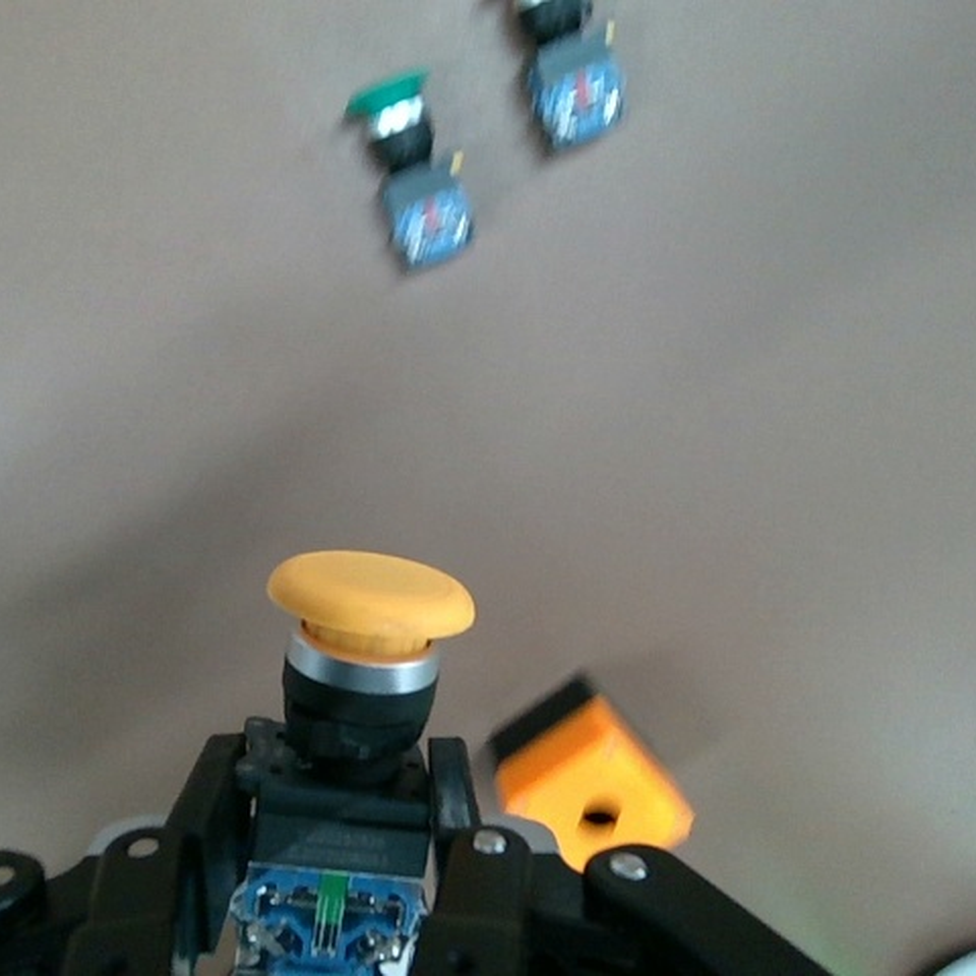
> Actual length of the yellow cap located at (375, 608), please.
~39 millimeters.
> Checking: how far is the yellow cap located at (375, 608) from my camera right now?
~138 millimeters.
